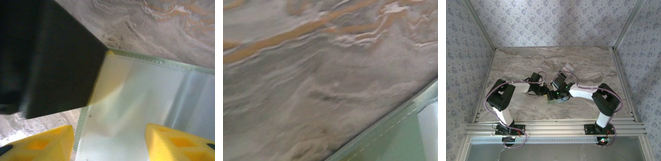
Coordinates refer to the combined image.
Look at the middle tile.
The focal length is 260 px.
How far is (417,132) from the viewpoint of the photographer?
0.356 feet

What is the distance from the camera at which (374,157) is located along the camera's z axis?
9.6 centimetres

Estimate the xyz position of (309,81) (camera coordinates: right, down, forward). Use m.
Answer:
(-0.006, 0.000, 0.073)

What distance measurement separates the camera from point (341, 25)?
7.5 cm

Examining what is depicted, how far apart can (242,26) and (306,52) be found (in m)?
0.017

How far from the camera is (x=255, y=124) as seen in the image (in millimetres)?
67

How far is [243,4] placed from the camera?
5.9 cm

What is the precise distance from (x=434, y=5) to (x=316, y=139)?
0.066 meters

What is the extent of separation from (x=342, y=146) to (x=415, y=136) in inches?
1.52

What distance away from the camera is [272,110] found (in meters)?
0.069

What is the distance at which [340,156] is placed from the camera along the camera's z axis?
0.086m

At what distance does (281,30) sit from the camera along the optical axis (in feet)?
0.214

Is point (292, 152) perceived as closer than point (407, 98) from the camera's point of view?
Yes

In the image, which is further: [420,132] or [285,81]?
[420,132]

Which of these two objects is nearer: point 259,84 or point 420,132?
point 259,84

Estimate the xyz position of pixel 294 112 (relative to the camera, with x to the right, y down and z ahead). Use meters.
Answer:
(-0.010, 0.009, 0.073)
